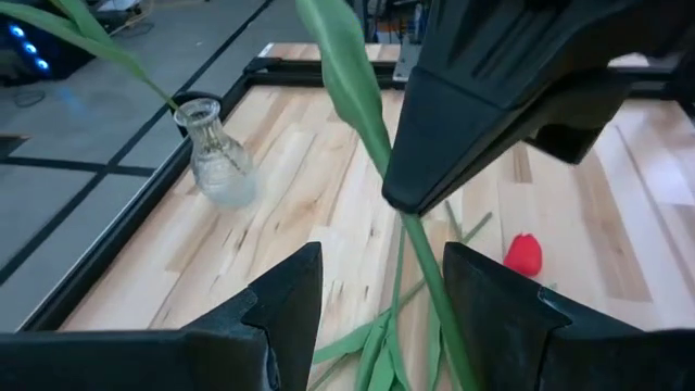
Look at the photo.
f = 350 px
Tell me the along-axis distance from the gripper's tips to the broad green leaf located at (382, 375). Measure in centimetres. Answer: 13.3 cm
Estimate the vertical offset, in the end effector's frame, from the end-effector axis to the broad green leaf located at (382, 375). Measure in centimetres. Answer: down by 18.8 cm
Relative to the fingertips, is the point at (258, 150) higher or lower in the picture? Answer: higher
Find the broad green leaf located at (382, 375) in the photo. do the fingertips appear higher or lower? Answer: higher
